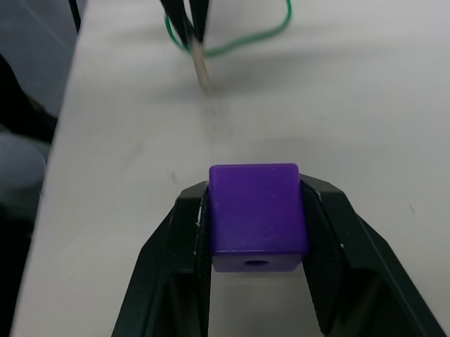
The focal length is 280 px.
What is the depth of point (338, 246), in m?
0.061
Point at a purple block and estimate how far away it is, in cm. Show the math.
Location: (258, 215)
Opposite edges: (211, 219), (304, 216)
Size in pixels = sqrt((304 - 211)^2 + (219 - 216)^2) = 93 px
Physical size ≈ 2.6 cm
Distance from the camera = focal length * physical size / size in pixels = 280 * 2.6 / 93 = 7.8 cm
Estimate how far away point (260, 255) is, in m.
0.074
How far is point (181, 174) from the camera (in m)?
0.135
